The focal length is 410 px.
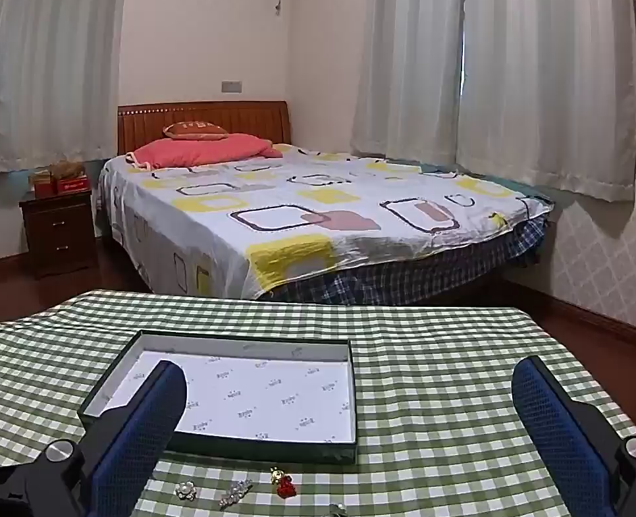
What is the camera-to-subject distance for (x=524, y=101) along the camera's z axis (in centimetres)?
153.3

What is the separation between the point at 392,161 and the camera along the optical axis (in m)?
2.299

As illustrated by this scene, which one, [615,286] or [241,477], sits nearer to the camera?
[241,477]

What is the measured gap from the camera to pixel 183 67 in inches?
102.06

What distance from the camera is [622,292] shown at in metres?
1.412

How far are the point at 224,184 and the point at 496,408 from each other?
1392mm

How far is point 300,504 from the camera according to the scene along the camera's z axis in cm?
34.5

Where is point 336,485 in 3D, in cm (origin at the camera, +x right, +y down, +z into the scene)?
(1.5, 23.3, 36.8)

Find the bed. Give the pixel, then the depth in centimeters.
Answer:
[318,218], 108.6 centimeters

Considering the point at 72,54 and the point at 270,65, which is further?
the point at 270,65

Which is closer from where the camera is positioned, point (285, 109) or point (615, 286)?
point (615, 286)

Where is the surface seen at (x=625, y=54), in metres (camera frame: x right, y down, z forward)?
(1.227, -0.830, 1.127)

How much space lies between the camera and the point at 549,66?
140.1 cm

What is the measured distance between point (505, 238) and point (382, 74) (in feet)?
4.425

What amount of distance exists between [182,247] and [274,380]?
678 mm

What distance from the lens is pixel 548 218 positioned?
5.390 ft

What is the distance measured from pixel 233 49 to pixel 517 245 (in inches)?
98.07

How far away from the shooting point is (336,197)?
4.530 feet
